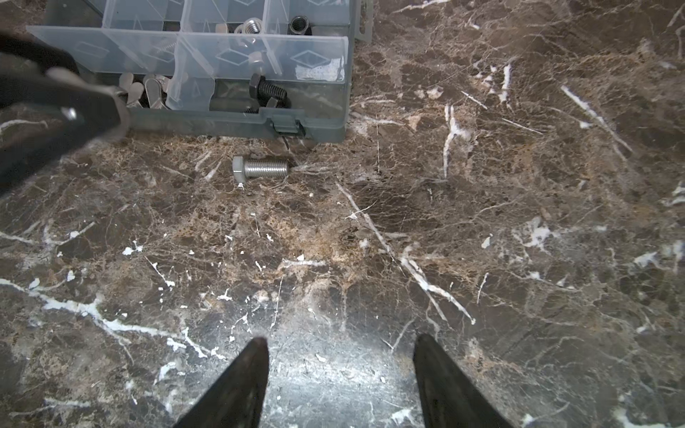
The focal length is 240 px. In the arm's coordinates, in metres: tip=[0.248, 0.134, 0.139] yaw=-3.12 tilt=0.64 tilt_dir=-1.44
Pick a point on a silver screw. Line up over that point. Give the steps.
Silver screw: pixel (248, 168)
Spot straight below the gripper: (353, 297)
Offset right in the picture ≈ -0.099 m
Offset up in the picture ≈ 0.110 m
Picture right, in the arm's axes = (cos(yaw), sin(yaw)) = (cos(-3.12), sin(-3.12)) = (-1.000, -0.022)
Picture up, in the arm's axes = (-sin(yaw), cos(yaw)) = (0.022, -1.000)
Move = offset right × picture right + offset up × picture up = -0.099 × (-1.000, -0.022) + 0.110 × (0.022, -1.000) = (0.101, -0.108) m
Target = tip + move = (0.248, 0.134) + (0.101, -0.108) = (0.349, 0.026) m
Length of the move = √(0.101² + (-0.108)²) = 0.148 m
Lined up to begin with (within 0.02 m)? 0.148 ≥ 0.02, so no
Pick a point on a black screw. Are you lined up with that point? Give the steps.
Black screw: pixel (265, 91)
Spot straight below the gripper: (353, 297)
Offset right in the picture ≈ -0.086 m
Offset up in the picture ≈ 0.184 m
Picture right, in the arm's axes = (cos(yaw), sin(yaw)) = (cos(-3.12), sin(-3.12)) = (-1.000, -0.022)
Picture up, in the arm's axes = (-sin(yaw), cos(yaw)) = (0.022, -1.000)
Move = offset right × picture right + offset up × picture up = -0.086 × (-1.000, -0.022) + 0.184 × (0.022, -1.000) = (0.090, -0.182) m
Target = tip + move = (0.248, 0.134) + (0.090, -0.182) = (0.338, -0.048) m
Length of the move = √(0.090² + (-0.182)²) = 0.203 m
Lined up (within 0.02 m)? 0.203 ≥ 0.02, so no
